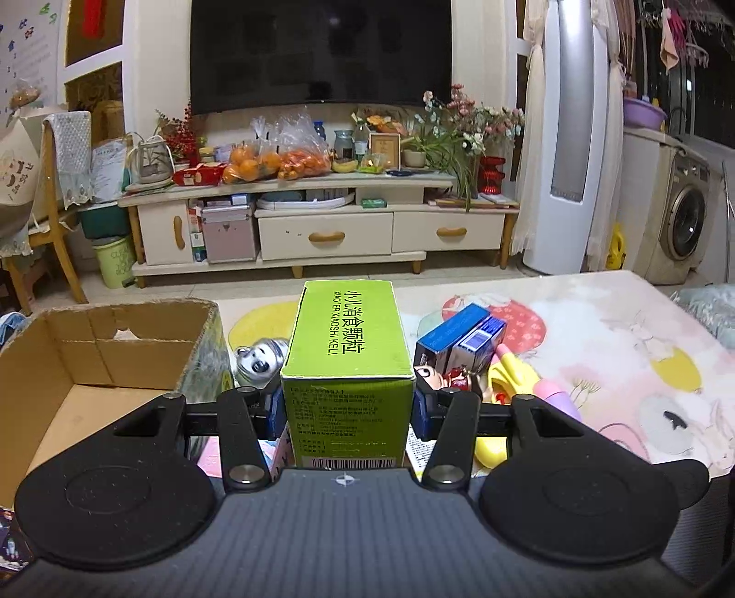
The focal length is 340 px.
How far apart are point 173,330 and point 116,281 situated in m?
1.453

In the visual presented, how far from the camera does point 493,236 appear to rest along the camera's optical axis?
148.2 cm

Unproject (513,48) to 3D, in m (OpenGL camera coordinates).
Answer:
(0.856, 1.259, -1.281)

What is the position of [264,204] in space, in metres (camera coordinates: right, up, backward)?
(-0.333, 0.357, -1.326)

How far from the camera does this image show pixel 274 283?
4.718 feet

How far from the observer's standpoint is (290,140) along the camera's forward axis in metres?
1.270

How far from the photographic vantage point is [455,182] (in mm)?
1405

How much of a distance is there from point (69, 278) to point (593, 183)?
2.436 meters

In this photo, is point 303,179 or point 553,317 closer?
point 553,317

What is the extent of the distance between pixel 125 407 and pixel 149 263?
128.9cm

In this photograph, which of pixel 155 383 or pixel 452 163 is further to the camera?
pixel 452 163

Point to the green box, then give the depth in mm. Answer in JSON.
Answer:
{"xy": [349, 341], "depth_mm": 125}

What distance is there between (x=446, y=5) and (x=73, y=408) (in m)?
1.897

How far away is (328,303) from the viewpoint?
0.149m

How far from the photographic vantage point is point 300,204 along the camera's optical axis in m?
1.330

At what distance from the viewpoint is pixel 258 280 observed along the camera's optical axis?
145.9cm

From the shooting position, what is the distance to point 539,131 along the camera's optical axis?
1222 mm

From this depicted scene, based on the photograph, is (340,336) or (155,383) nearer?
(340,336)
